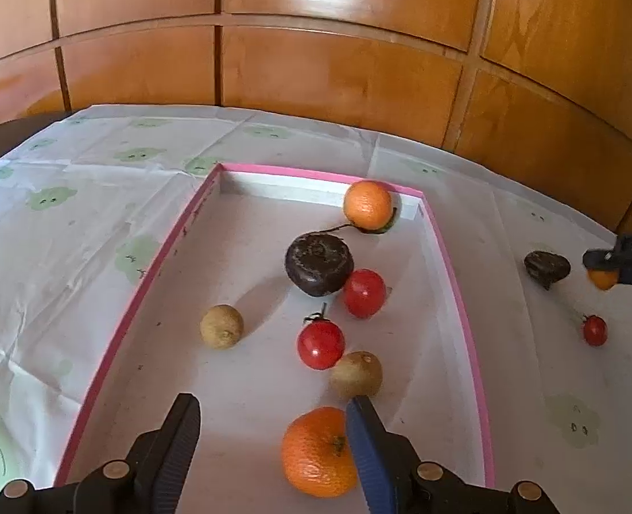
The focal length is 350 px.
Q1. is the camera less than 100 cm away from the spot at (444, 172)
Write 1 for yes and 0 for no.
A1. 1

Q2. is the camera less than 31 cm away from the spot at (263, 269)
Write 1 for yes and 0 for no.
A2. 1

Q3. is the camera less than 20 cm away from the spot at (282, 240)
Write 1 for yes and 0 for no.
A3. 0

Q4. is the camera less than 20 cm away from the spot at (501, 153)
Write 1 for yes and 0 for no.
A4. 0

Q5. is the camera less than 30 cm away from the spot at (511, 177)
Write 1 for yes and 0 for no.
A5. 0

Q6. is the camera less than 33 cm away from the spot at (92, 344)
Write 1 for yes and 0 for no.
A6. 1

